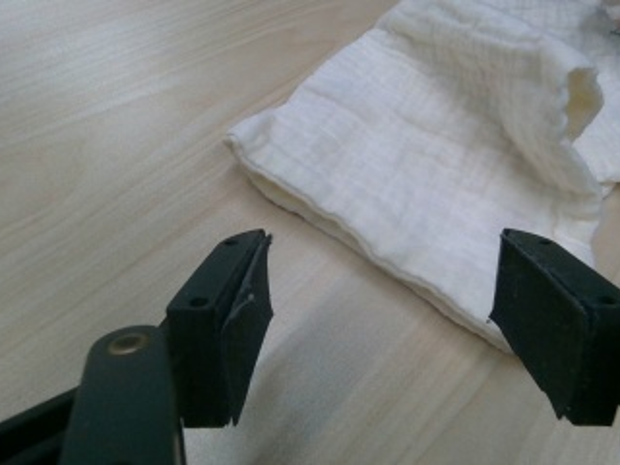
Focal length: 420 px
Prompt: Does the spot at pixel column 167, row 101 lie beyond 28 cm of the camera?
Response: No.

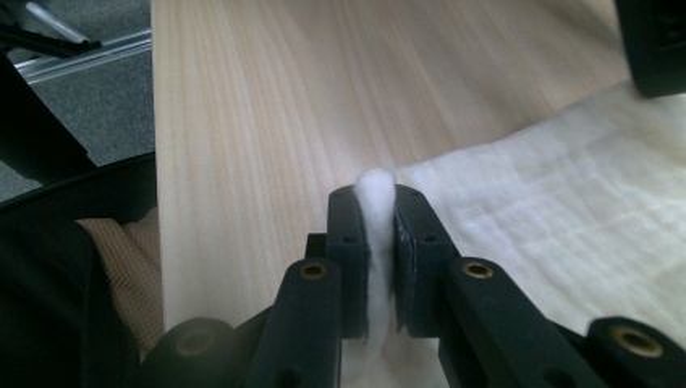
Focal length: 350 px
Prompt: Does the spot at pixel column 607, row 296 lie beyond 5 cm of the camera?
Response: Yes.

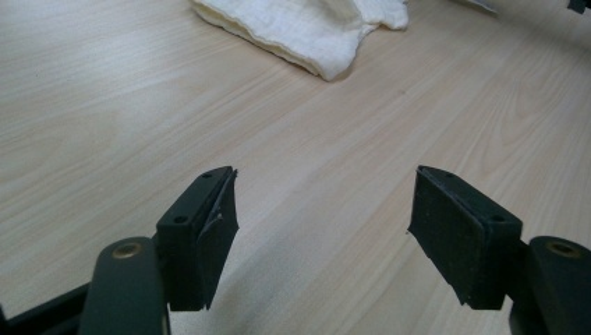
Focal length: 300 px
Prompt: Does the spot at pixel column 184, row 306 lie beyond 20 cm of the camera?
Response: No.

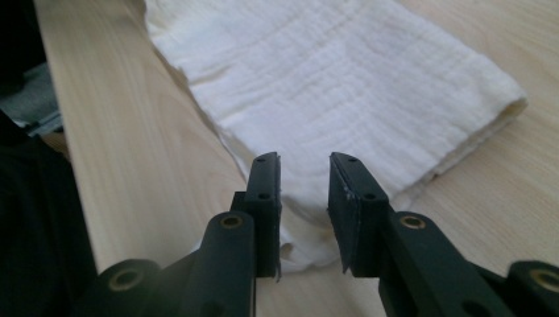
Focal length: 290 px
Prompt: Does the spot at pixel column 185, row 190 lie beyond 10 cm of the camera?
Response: Yes.

